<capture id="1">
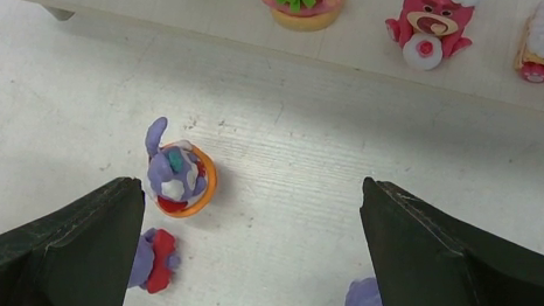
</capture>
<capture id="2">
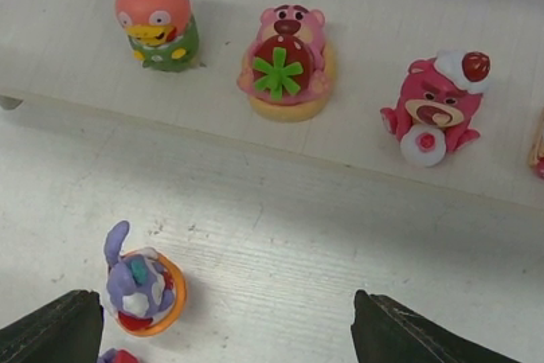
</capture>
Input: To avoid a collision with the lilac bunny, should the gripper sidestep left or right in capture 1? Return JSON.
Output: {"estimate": "right"}
